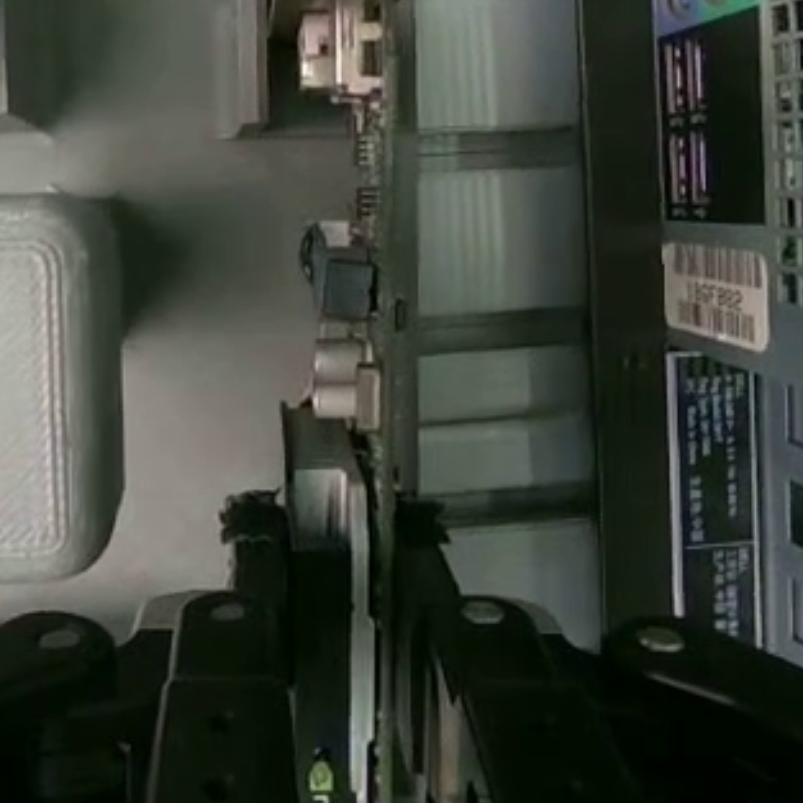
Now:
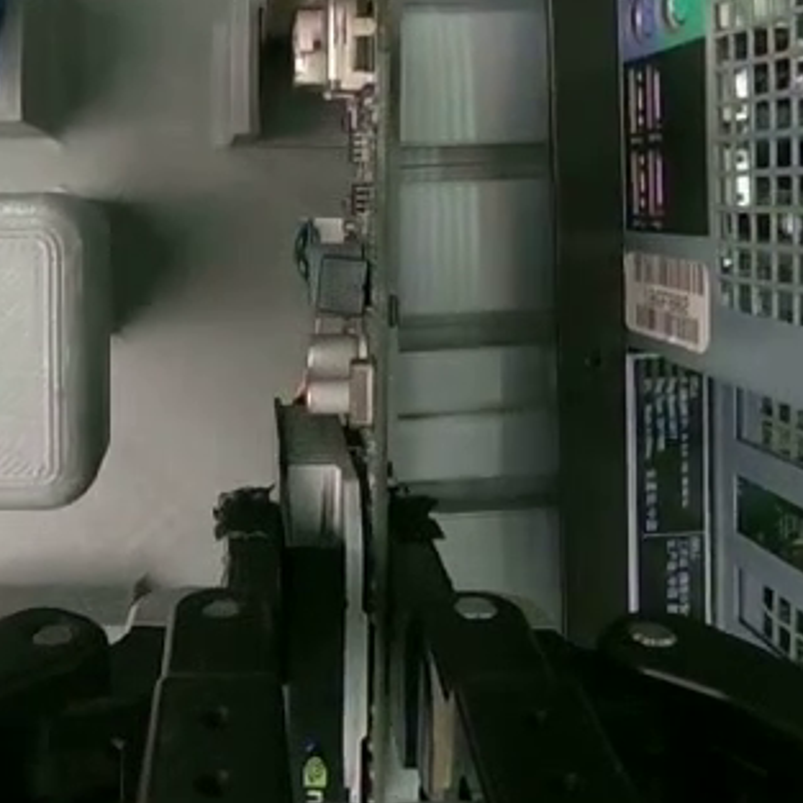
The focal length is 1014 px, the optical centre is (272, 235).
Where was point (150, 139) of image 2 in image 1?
[147, 132]
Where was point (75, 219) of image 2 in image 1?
[77, 227]
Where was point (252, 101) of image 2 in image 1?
[261, 89]
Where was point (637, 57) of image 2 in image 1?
[674, 32]
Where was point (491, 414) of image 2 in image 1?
[522, 419]
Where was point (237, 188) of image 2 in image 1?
[243, 183]
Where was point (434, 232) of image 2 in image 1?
[456, 225]
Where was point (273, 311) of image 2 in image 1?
[284, 315]
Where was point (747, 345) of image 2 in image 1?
out of view
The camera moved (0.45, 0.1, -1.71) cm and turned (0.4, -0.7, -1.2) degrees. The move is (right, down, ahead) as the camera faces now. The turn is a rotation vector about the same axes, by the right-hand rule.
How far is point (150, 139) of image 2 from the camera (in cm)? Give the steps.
In image 1: (147, 132)
Lens distortion: small
Corrected for the turn = (147, 132) rotated by (-0.4, 0.7, 1.2) degrees = (162, 137)
Shift in x = 162 - 150 = 12 px
Pixels from centre = 162 - 272 = -110 px
Depth = (focal length * move right - pixels from centre * move ahead) / shift = (1014 * 0.45 - (-110) * (-1.71)) / 12 = (456.3 - 188.1) / 12 = 268.2 / 12 = 22.3 cm
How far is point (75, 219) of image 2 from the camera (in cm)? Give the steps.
In image 1: (77, 227)
Lens distortion: small
Corrected for the turn = (77, 227) rotated by (-0.4, 0.7, 1.2) degrees = (90, 230)
Shift in x = 90 - 75 = 15 px
Pixels from centre = 90 - 272 = -182 px
Depth = (focal length * move right - pixels from centre * move ahead) / shift = (1014 * 0.45 - (-182) * (-1.71)) / 15 = (456.3 - 311.22) / 15 = 145.08 / 15 = 9.7 cm
